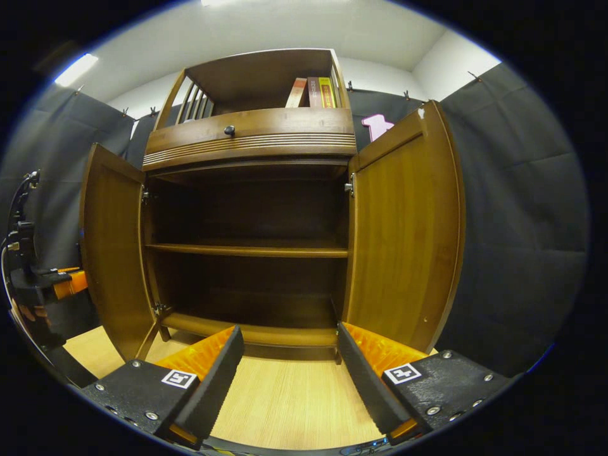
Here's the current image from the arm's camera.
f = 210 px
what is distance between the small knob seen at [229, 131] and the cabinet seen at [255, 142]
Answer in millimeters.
72

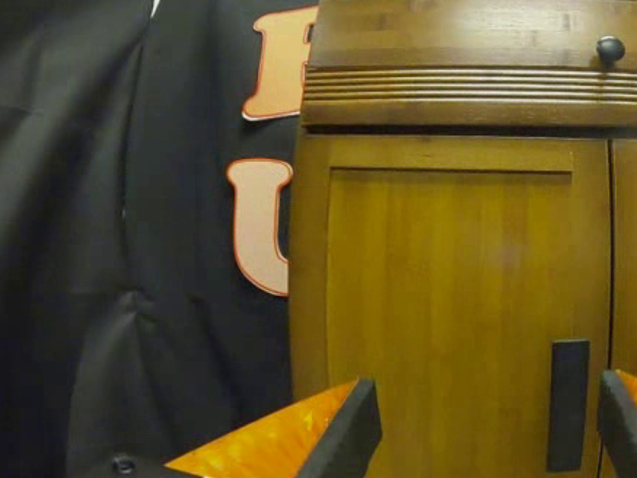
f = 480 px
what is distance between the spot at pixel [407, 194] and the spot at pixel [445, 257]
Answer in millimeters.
69

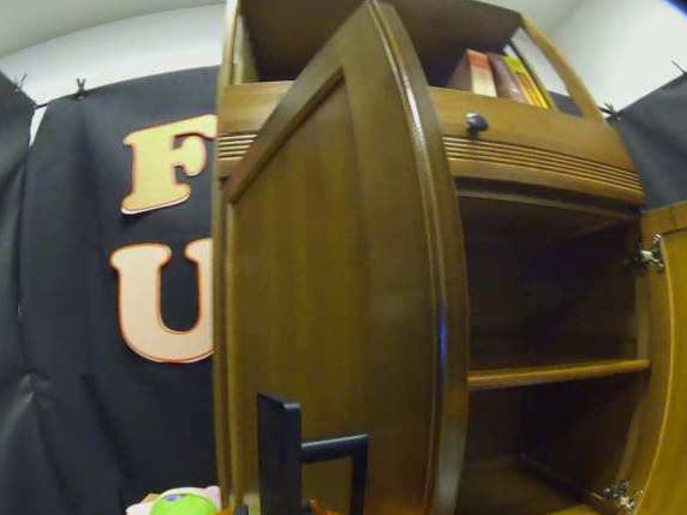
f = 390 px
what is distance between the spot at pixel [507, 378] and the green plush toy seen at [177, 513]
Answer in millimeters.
533

